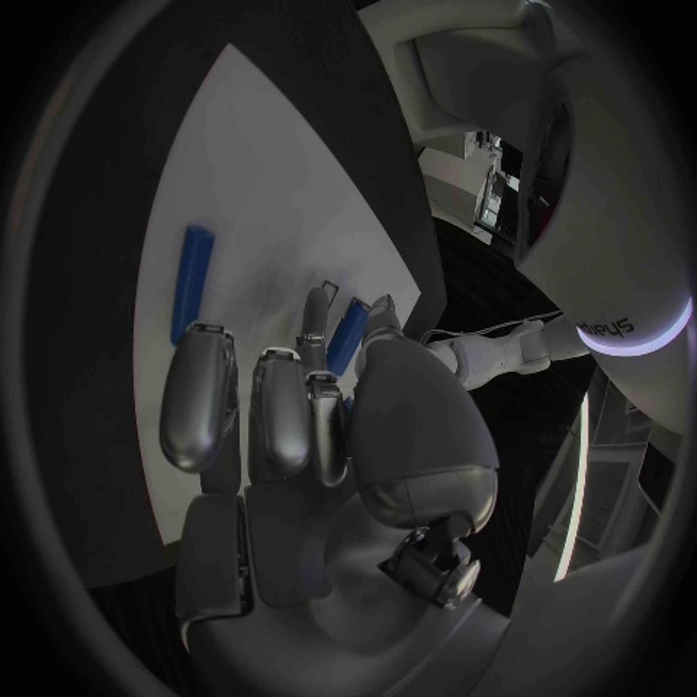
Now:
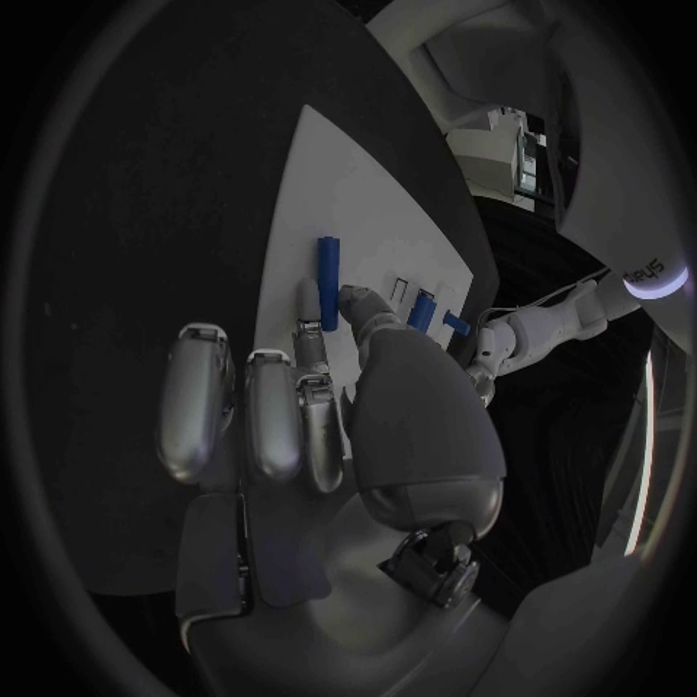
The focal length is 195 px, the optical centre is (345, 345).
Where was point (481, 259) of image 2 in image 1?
[431, 278]
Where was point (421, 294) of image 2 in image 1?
[355, 303]
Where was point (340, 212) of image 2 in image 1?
[260, 188]
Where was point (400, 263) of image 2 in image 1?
[334, 265]
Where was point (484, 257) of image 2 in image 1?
[434, 278]
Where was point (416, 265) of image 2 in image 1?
[355, 270]
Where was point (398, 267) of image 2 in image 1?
[332, 270]
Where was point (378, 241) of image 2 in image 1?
[308, 234]
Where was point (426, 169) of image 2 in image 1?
[384, 165]
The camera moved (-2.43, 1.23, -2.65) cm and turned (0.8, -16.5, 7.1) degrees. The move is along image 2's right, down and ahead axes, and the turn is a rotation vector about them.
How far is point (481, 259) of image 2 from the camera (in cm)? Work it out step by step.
In image 1: (431, 278)
Lens distortion: too large to triangulate
Depth ≈ 35.0 cm
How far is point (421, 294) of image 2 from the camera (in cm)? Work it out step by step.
In image 1: (355, 303)
Lens distortion: too large to triangulate
Depth ≈ 20.2 cm
